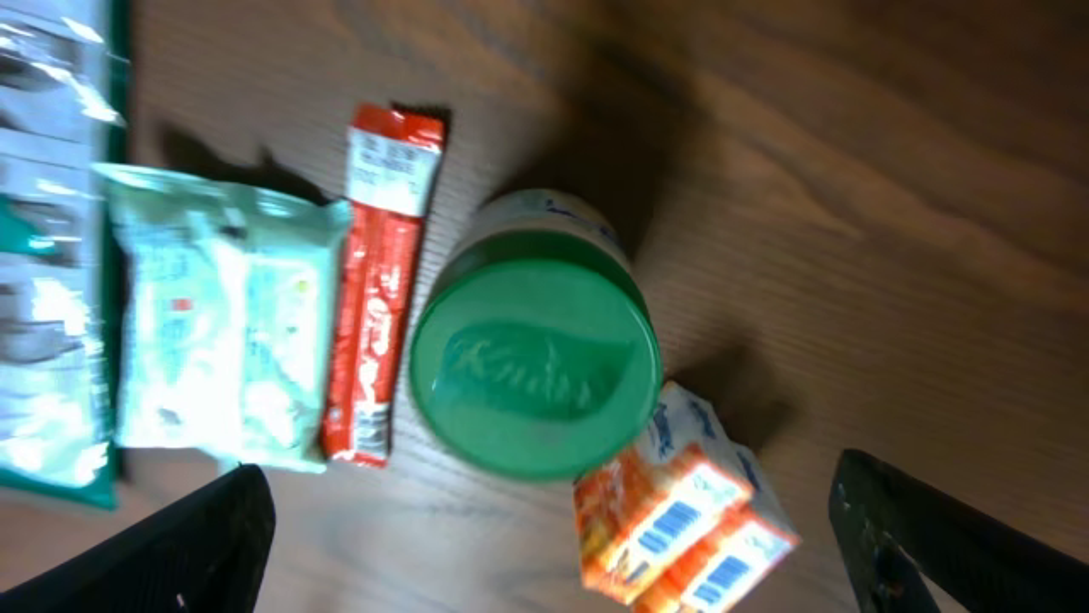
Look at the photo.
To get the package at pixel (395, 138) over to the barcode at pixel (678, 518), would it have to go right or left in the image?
Right
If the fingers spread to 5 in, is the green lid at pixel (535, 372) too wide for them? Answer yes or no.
No
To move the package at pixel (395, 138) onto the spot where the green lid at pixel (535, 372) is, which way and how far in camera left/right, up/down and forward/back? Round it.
2 in right, 3 in down, 2 in back
